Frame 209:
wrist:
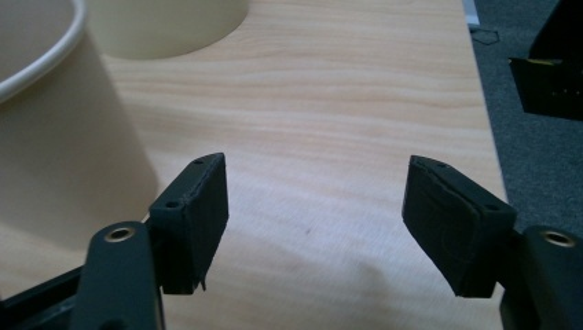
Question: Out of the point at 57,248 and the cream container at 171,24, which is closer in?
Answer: Should be the point at 57,248.

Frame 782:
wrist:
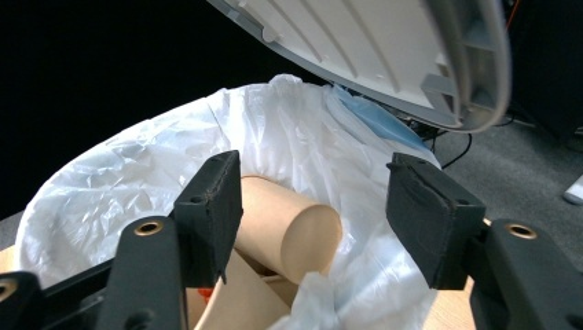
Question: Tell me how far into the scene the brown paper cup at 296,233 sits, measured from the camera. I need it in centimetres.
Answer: Looks like 18.0 centimeters.

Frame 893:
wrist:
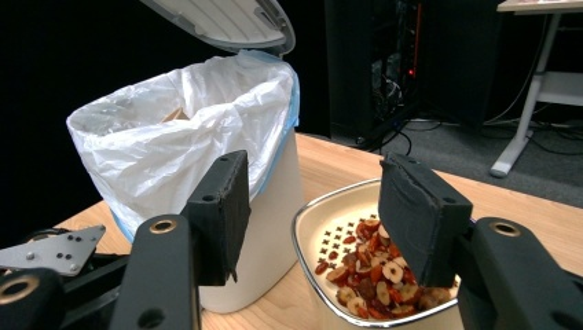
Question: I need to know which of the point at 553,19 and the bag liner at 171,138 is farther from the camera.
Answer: The point at 553,19 is deeper.

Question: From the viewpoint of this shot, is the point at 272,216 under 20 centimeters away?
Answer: No

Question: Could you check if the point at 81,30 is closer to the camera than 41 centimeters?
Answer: No

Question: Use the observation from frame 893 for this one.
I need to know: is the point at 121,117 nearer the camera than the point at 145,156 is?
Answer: No

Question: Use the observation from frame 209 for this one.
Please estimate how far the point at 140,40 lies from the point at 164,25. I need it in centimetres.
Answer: I'd say 2.0 centimeters.

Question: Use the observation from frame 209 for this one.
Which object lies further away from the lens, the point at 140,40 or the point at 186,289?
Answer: The point at 140,40 is the farther one.

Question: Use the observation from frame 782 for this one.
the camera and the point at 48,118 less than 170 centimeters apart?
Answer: Yes

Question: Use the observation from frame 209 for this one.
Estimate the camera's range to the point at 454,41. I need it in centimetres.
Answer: Somewhere near 21.2 centimeters.

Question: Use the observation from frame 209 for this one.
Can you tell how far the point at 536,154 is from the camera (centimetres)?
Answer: 96.1 centimeters from the camera.

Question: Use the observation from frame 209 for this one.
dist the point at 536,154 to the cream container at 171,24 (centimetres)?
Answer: Roughly 116.6 centimeters.

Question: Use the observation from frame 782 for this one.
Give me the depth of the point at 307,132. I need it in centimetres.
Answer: 22.4 centimeters.

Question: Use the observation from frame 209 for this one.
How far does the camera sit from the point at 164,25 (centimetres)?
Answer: 19.2 centimeters.

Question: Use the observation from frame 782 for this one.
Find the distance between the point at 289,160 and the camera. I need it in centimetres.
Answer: I'd say 23.8 centimeters.

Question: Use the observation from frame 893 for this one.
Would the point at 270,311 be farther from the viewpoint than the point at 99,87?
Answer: No

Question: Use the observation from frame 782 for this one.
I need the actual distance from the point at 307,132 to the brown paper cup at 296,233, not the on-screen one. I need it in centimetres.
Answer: That's roughly 7.9 centimeters.

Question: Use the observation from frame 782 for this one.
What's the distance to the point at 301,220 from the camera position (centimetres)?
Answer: About 18.1 centimeters.

